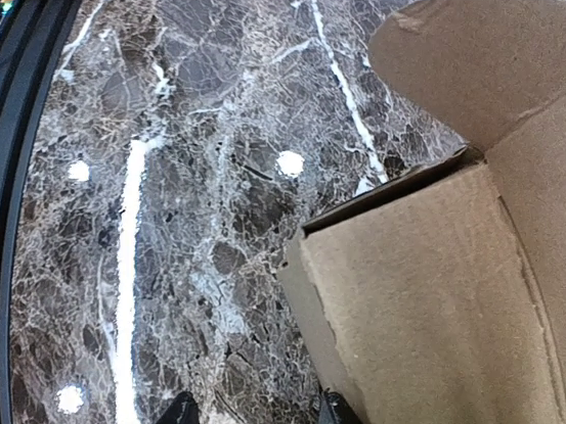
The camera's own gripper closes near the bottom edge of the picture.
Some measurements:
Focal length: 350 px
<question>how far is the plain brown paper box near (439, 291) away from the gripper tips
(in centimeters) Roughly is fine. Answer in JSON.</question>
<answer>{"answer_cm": 6}</answer>
